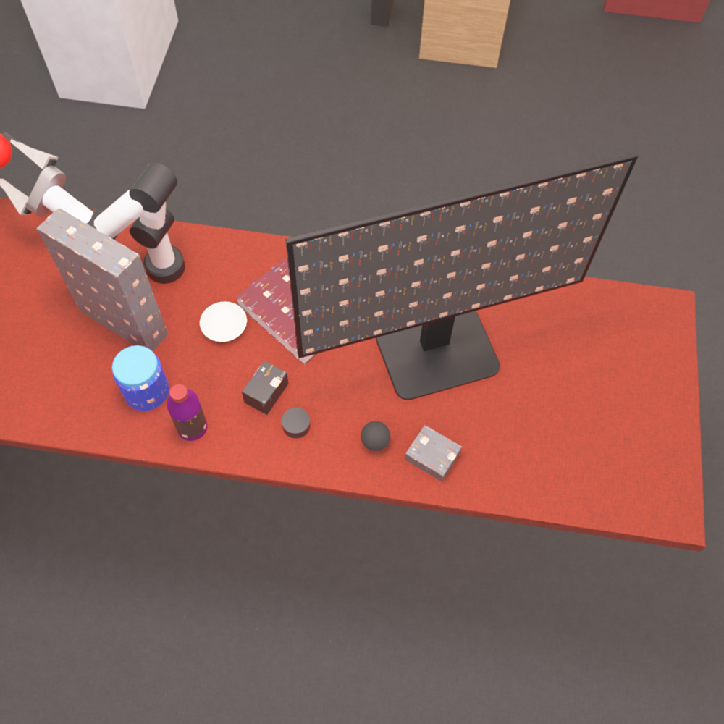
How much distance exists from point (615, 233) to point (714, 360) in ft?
1.761

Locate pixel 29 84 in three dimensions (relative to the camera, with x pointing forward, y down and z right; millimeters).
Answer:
(3080, -1020, -1222)

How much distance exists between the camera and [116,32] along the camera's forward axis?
273.5 centimetres

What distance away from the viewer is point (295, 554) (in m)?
2.265

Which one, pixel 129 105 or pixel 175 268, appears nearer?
pixel 175 268

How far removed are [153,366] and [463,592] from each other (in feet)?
3.674

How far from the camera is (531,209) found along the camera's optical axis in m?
1.345

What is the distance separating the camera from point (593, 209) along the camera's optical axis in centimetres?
140.4

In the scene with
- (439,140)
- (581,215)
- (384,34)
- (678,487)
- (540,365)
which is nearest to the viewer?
(581,215)

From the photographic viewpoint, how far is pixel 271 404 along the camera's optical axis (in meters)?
1.614

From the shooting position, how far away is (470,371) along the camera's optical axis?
5.466ft

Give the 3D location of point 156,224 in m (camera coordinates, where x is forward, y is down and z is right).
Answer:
(1.607, -0.264, -0.395)

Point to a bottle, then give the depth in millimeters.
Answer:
(186, 413), 1499 millimeters

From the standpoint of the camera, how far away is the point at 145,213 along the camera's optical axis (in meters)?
1.575

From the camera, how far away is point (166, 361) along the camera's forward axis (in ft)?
5.499

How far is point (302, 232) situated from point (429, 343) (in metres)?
1.230

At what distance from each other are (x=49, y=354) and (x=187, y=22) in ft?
6.690

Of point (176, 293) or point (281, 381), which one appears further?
point (176, 293)

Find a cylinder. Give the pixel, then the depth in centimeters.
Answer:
[295,423], 158.9 centimeters
